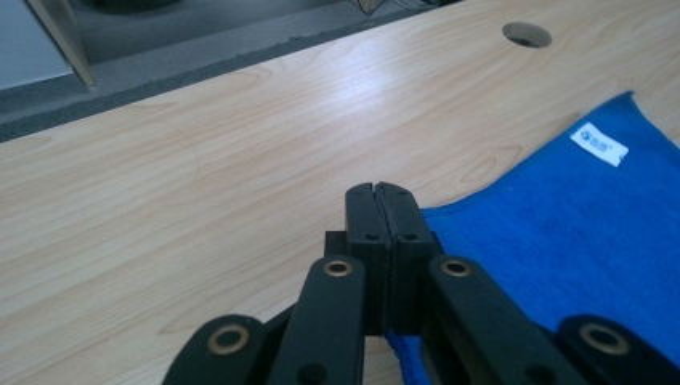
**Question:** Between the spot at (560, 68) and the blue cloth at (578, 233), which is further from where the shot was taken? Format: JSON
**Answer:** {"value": "spot at (560, 68)"}

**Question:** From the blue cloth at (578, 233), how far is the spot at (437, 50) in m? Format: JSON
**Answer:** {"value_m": 0.203}

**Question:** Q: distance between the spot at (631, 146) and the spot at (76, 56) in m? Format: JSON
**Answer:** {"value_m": 1.421}

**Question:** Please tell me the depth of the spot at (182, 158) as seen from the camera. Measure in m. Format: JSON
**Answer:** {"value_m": 0.236}

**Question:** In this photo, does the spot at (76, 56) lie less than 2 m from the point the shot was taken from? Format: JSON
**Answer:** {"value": true}

